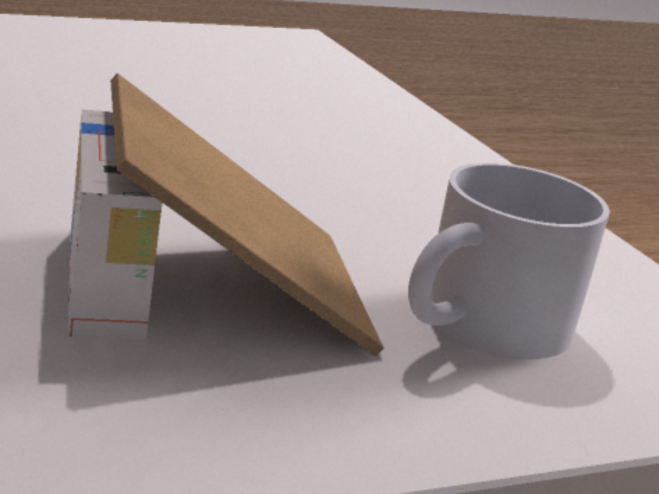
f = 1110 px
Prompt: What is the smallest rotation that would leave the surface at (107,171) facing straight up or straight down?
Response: 0 deg

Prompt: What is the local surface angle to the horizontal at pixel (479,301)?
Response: 89 deg

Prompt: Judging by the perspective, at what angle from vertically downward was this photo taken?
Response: 66 deg

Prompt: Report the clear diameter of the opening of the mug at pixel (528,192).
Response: 0.069 m

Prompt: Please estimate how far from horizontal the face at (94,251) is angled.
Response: 90 deg

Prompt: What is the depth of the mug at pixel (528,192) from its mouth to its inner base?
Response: 0.058 m

